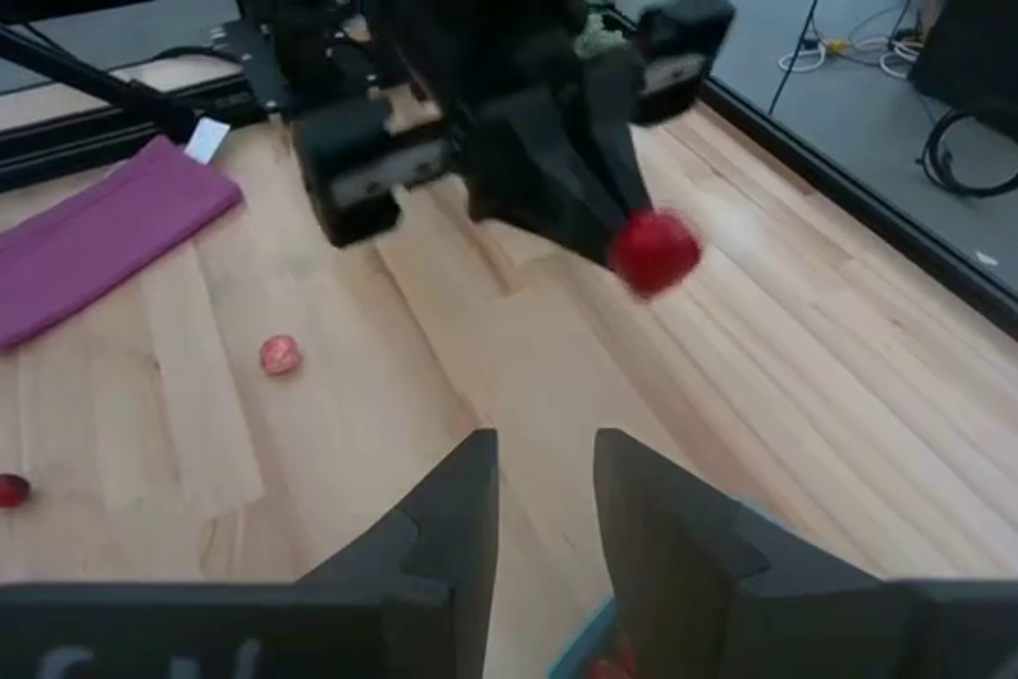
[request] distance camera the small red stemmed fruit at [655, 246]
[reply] 21.2 cm
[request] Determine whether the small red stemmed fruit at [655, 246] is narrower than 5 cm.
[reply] yes
